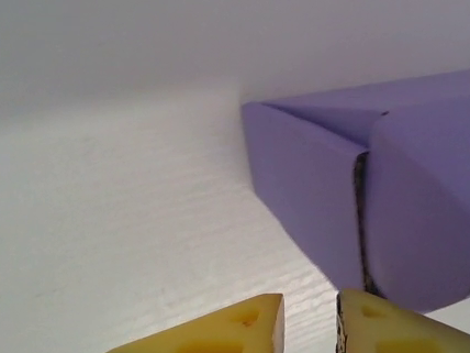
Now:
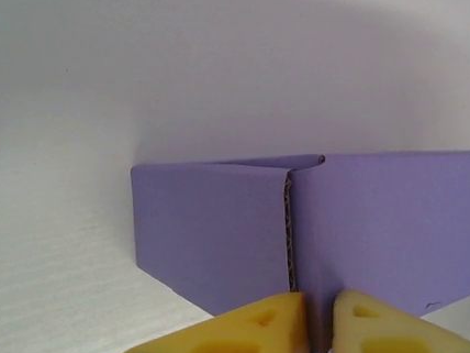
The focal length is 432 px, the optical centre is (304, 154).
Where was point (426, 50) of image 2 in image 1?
out of view
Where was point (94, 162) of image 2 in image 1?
[242, 52]
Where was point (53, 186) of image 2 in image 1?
[212, 74]
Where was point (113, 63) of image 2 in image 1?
out of view
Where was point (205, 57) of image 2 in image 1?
out of view
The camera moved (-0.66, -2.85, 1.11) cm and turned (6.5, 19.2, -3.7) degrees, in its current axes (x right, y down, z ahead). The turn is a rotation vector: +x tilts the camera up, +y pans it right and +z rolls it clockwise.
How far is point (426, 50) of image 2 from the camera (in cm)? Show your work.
Match in image 1: out of view, so can't triangulate
Depth by eye ≈ 26.7 cm
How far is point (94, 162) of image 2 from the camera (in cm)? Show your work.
Match in image 1: (242, 52)
Lens distortion: small
Without the rotation = (242, 52) rotated by (-6.5, -19.2, 3.7) degrees = (90, 86)
Shift in y = 86 - 162 = -76 px
Pixels from centre = 86 - 154 = -68 px
Depth = (focal length * move down - pixels from centre * move ahead) / shift = (432 * (-2.85) - (-68) * 1.11) / (-76) = (-1231.2 - (-75.48)) / (-76) = -1155.72 / (-76) = 15.2 cm
